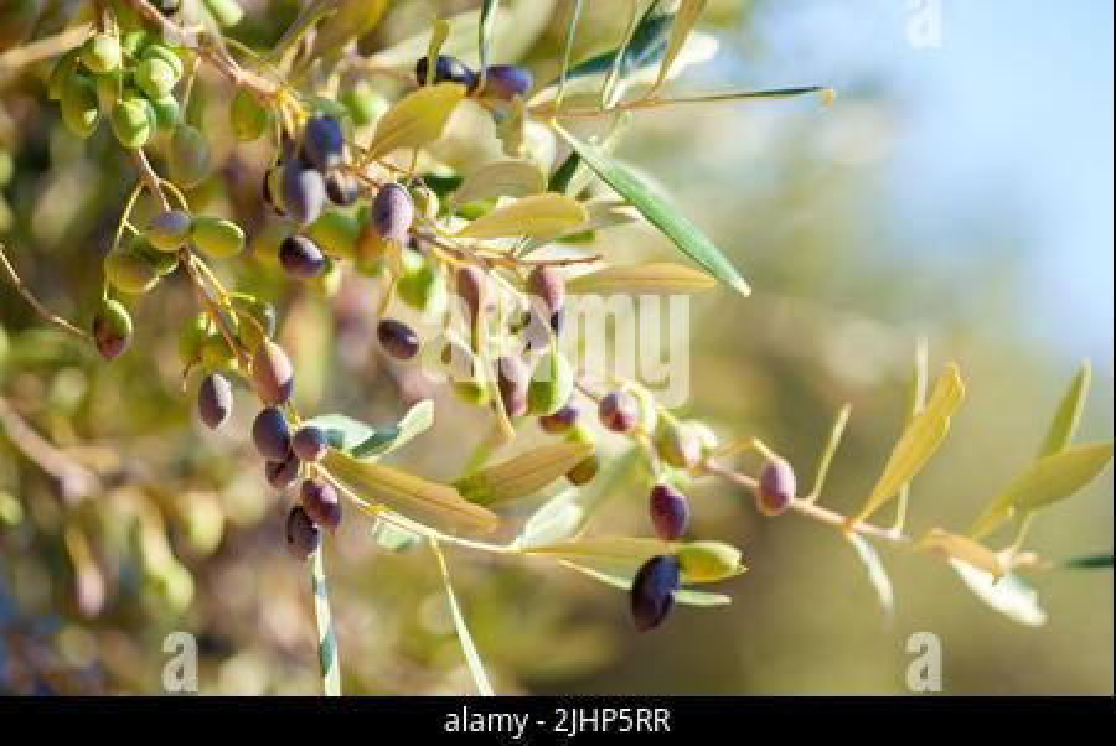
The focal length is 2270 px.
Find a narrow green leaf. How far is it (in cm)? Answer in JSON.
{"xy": [658, 214], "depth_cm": 53.7}
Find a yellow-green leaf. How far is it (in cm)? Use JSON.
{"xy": [407, 494], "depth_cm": 55.4}
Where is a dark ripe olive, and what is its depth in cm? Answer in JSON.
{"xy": [655, 591], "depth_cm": 55.4}
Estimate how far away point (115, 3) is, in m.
0.562
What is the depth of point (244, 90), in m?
0.551
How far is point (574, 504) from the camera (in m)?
0.623
